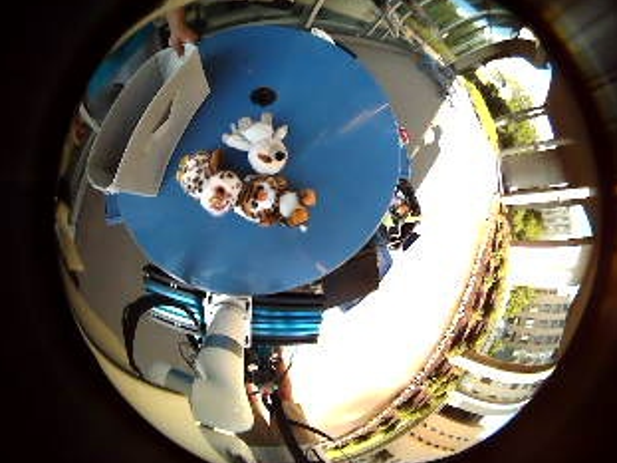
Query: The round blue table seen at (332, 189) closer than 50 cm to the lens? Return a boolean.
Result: True
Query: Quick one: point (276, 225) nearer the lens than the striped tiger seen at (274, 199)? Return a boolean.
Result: False
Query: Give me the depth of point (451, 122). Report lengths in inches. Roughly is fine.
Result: The camera is 73 in from point (451, 122).
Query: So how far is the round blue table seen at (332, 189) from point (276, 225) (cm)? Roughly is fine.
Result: Somewhere around 18 cm.
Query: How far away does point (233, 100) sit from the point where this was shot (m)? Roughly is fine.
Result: It's about 0.29 m away.
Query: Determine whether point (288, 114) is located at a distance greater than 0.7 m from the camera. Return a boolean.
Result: False
